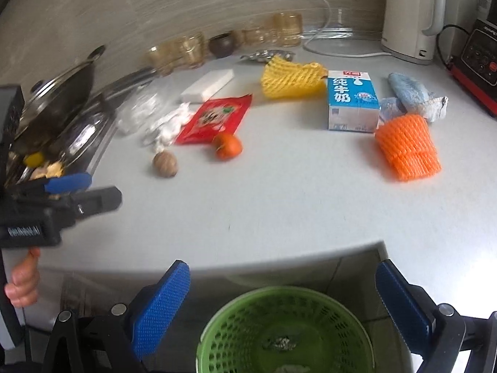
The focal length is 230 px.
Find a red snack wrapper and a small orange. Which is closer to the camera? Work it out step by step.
Red snack wrapper: at (216, 116), depth ≈ 31.2 cm
Small orange: at (228, 147), depth ≈ 24.7 cm
Compare the depths: 24.7 < 31.2
Closer to the camera: small orange
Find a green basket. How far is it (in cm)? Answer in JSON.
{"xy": [285, 360], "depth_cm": 45.4}
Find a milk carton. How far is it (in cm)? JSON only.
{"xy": [354, 107], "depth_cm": 24.0}
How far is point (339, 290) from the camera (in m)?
0.36
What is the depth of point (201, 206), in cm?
23.1
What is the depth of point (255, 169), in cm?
25.2
